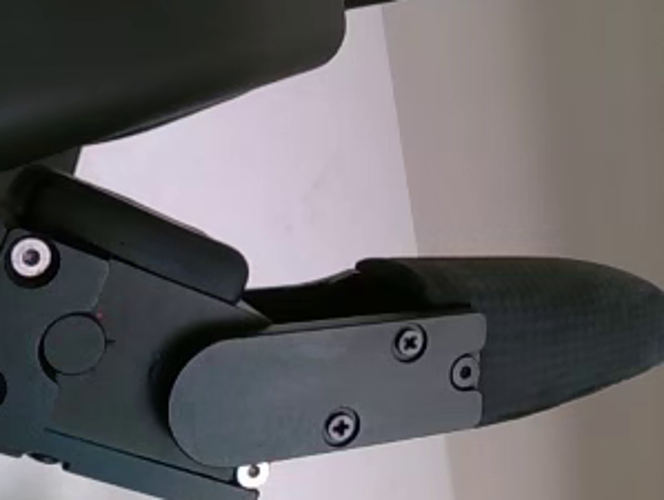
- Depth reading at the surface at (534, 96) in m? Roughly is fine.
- about 0.38 m
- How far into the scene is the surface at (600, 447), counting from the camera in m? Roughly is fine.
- about 0.45 m
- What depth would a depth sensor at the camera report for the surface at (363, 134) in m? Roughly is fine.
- about 0.37 m
